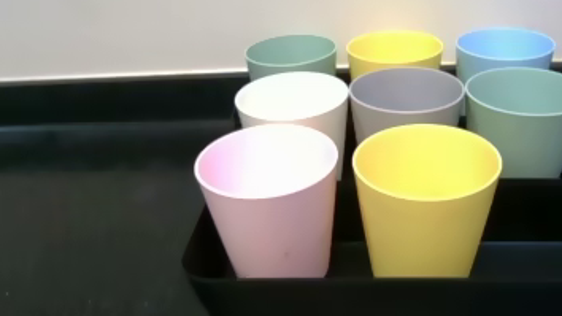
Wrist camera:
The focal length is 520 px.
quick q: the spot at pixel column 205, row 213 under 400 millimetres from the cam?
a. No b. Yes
b

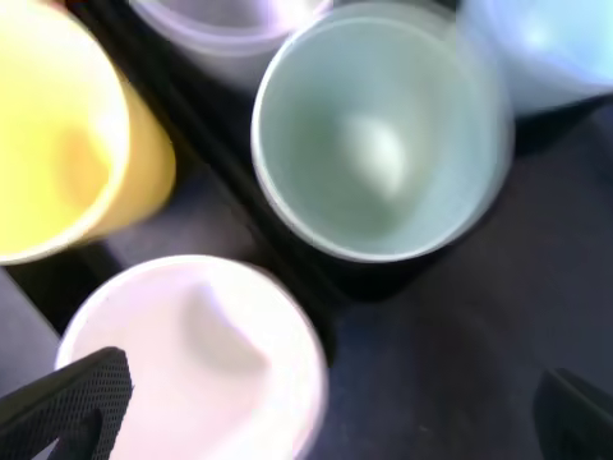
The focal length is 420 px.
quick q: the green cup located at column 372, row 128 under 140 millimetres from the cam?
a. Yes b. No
b

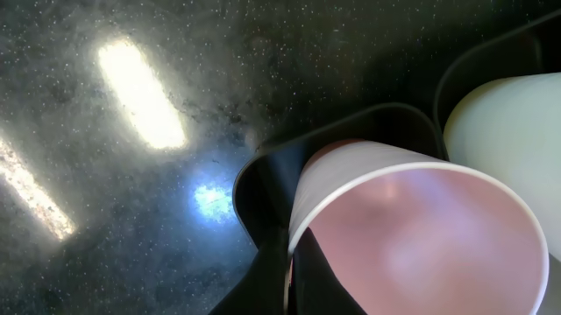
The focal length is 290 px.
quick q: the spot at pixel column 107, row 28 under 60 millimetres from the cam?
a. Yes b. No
b

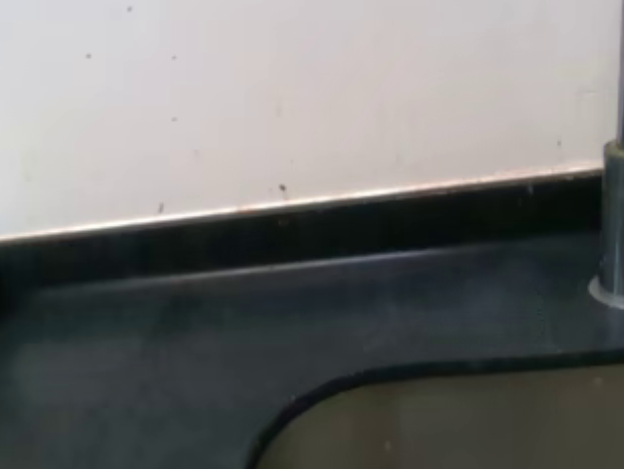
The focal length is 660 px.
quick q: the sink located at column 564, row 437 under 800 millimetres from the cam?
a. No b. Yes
b

